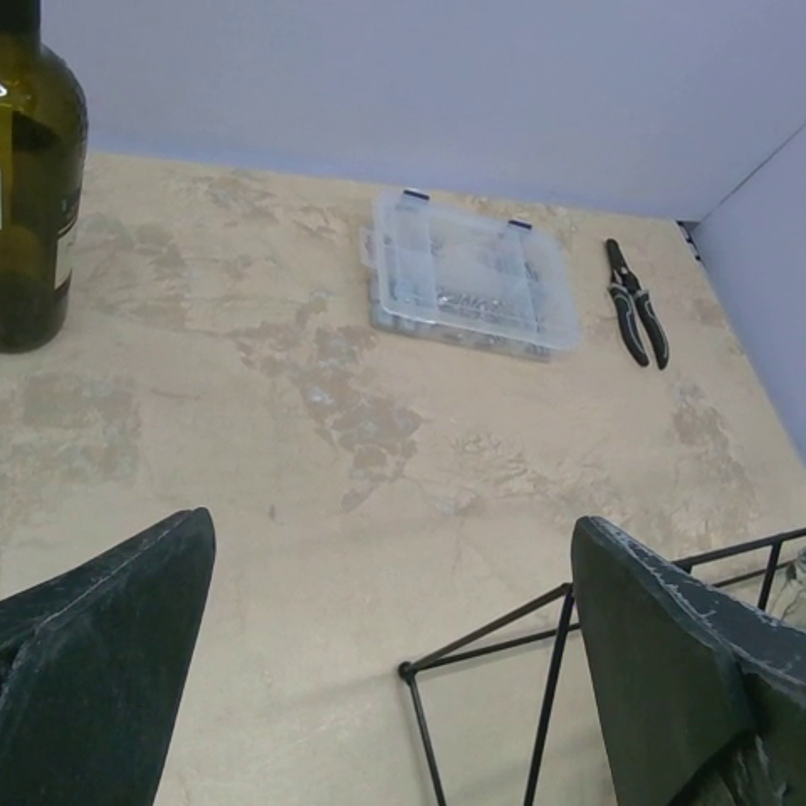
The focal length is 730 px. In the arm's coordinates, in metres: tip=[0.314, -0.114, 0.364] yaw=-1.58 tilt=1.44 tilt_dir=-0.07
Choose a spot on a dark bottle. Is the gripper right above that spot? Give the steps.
Dark bottle: at (2, 185)
Going straight down, the gripper lands at: (149, 758)
Error right in the picture ≈ -0.143 m
Error up in the picture ≈ 0.231 m
Picture right, in the arm's axes = (cos(yaw), sin(yaw)) = (cos(-1.58), sin(-1.58)) = (-0.009, -1.000)
Picture up, in the arm's axes = (-sin(yaw), cos(yaw)) = (1.000, -0.009)
Move = error right × picture right + error up × picture up = -0.143 × (-0.009, -1.000) + 0.231 × (1.000, -0.009) = (0.232, 0.141) m
Target = tip + move = (0.314, -0.114) + (0.232, 0.141) = (0.546, 0.027) m
Distance to move = √(0.232² + 0.141²) = 0.271 m
Lined up (within 0.02 m)? 0.271 ≥ 0.02, so no
